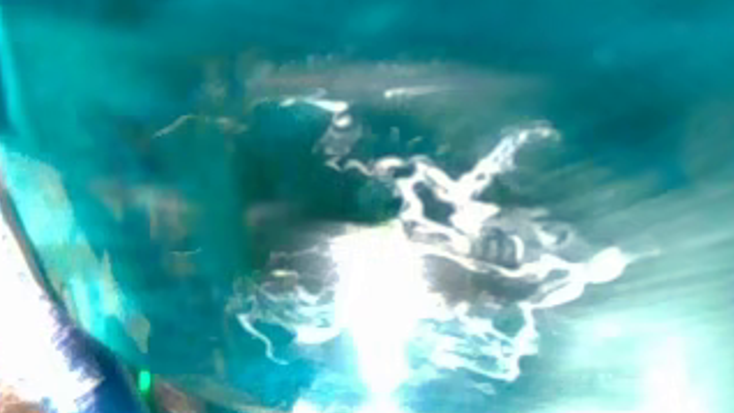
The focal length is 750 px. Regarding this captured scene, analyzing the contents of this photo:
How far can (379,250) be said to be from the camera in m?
0.064

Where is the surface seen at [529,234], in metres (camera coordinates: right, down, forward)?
(0.014, 0.002, 0.062)

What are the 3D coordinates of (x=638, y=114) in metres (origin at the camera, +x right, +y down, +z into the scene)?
(0.022, -0.007, 0.059)

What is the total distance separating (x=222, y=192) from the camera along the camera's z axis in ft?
0.218

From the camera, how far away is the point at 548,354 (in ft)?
0.216

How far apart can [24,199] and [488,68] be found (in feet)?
0.161

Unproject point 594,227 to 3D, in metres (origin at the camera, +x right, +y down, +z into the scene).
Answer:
(0.019, 0.002, 0.061)

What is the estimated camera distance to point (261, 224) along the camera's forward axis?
66mm

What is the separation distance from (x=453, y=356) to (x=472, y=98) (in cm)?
2.3

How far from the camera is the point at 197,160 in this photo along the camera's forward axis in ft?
0.219

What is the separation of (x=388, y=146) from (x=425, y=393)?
23 millimetres

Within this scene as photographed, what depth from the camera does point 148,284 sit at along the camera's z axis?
2.87 inches

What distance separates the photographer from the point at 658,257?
6.2cm

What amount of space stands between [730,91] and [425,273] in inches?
1.17

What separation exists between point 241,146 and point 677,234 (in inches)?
1.48

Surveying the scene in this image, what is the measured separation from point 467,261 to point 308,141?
1.7 centimetres

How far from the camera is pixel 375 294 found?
6.5cm

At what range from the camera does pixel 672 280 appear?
0.063 metres
